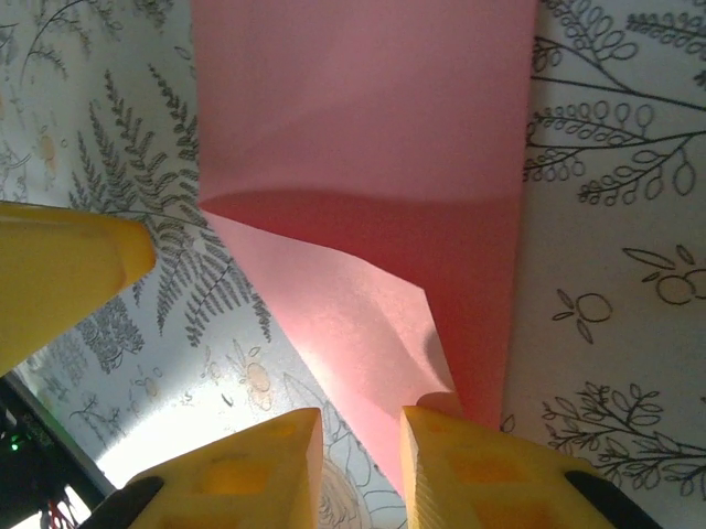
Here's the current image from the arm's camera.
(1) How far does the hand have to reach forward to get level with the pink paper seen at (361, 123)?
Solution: 3.3 centimetres.
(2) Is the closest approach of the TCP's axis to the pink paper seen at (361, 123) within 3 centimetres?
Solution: No.
